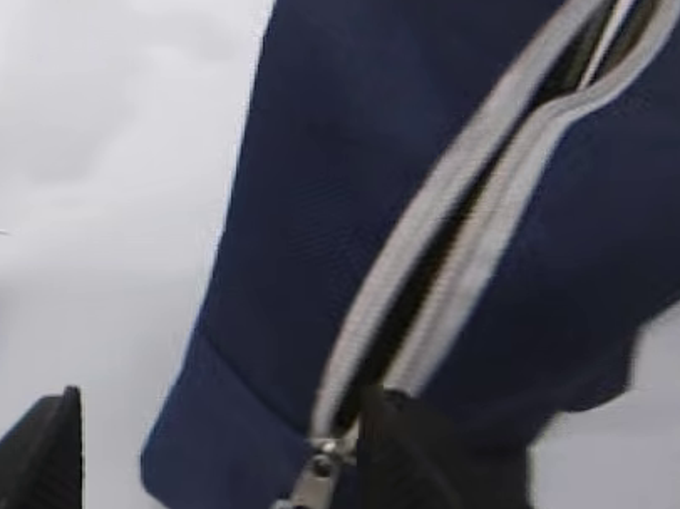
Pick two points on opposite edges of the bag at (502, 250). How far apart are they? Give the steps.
Real size ≈ 9.4 cm
Endpoints: (238, 173), (673, 301)
Apparent size = √((673 - 238)² + (301 - 173)²) = 453 px
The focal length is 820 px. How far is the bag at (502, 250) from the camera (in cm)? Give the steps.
Depth = focal length · real size / apparent size = 820 · 9.4 / 453 = 17.0 cm
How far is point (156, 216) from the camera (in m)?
0.42
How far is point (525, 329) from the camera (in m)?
0.17
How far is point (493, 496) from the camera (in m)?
0.09
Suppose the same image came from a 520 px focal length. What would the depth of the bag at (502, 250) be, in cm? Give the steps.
Depth = focal length · real size / apparent size = 520 · 9.4 / 453 = 10.8 cm
